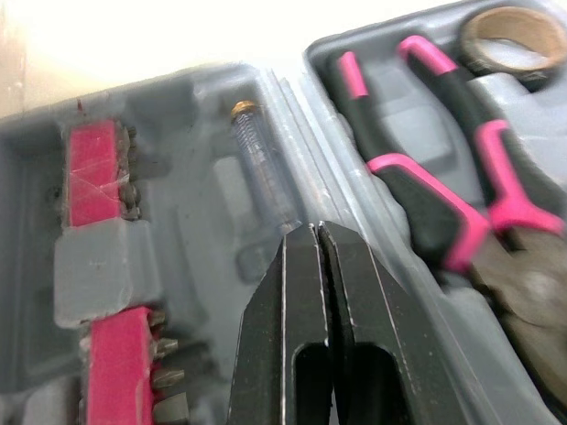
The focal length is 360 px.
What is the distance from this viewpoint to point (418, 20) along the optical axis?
149mm

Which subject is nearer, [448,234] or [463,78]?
[448,234]

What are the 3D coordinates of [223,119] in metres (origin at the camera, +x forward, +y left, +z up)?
(0.139, 0.024, 0.036)

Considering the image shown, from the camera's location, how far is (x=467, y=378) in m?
0.08

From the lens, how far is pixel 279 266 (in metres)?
0.07

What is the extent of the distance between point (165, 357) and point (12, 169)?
96 mm

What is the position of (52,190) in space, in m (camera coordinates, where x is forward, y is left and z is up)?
(0.134, 0.088, 0.008)

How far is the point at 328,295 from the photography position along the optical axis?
6.8 cm

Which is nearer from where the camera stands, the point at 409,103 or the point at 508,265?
the point at 508,265

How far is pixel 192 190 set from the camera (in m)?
0.13

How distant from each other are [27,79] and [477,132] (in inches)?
8.11

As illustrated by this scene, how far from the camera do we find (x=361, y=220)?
105 mm

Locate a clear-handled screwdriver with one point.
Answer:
(260, 158)

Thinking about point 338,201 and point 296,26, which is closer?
point 338,201

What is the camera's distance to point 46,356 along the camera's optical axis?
0.10 meters

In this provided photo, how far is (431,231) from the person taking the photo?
0.10 metres

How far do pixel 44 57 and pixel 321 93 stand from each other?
15.3 centimetres
